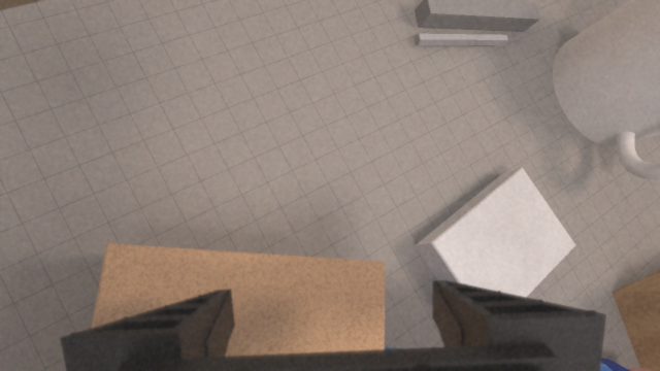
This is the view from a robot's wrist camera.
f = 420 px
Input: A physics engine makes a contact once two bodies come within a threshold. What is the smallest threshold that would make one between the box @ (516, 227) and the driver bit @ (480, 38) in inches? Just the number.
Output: 3.4
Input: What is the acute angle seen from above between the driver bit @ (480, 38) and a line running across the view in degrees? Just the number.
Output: 11
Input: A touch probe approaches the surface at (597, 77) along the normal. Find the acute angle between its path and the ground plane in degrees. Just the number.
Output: 0
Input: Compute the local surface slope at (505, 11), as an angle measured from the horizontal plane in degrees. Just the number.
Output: 2
